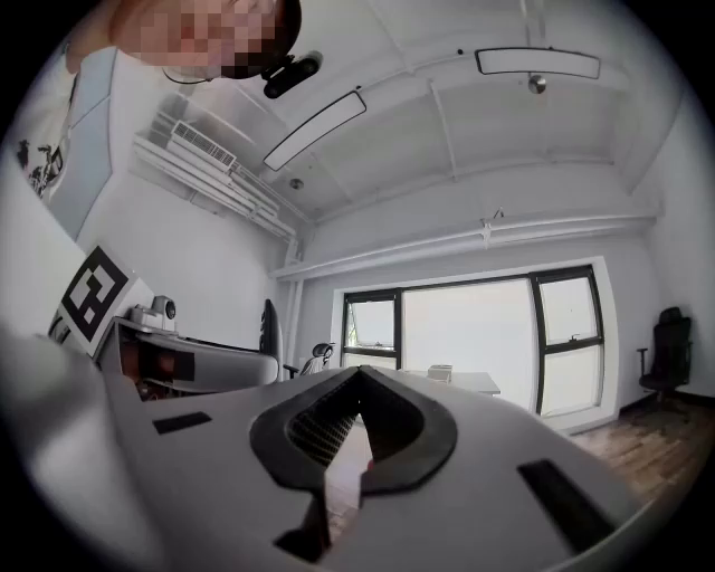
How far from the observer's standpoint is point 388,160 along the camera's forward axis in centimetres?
193.0

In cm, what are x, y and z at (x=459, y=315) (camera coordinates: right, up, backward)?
(120.8, -37.9, -186.7)

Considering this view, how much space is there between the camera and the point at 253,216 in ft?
7.098

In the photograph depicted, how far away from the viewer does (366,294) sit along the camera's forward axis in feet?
8.393

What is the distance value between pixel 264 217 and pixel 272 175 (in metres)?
0.637

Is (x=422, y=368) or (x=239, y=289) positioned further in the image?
(x=239, y=289)

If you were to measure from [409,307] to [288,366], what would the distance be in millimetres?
1726

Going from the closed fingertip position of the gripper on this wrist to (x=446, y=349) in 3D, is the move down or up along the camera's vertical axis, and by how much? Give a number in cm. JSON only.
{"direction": "down", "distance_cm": 73.0}

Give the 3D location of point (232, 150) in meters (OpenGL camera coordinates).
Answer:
(-1.793, 1.891, -1.646)

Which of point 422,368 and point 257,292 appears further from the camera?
point 257,292

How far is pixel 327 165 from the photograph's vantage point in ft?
6.735

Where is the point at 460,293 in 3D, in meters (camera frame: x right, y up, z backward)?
(1.256, -0.109, -1.931)

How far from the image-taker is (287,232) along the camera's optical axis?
2707mm

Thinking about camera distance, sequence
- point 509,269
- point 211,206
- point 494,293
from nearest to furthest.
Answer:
point 509,269
point 494,293
point 211,206

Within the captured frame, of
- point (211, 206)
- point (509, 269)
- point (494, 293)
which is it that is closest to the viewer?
point (509, 269)

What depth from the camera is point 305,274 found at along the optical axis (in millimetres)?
2517

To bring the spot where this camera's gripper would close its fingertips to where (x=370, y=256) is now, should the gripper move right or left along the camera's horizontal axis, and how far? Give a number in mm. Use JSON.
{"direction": "right", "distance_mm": 121}

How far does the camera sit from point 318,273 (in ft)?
7.828

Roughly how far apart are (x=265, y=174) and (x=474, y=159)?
2.911 meters

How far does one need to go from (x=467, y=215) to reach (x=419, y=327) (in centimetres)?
149.9

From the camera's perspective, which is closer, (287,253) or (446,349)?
(446,349)

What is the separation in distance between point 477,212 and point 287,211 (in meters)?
2.997

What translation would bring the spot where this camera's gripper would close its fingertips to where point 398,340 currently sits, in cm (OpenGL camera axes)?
(49.7, -67.1, -199.8)

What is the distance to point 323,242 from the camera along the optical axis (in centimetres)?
281.5

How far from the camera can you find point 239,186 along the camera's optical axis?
1.902m

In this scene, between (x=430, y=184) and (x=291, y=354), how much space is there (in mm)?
3247

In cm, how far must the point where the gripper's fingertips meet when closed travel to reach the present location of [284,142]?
199.3
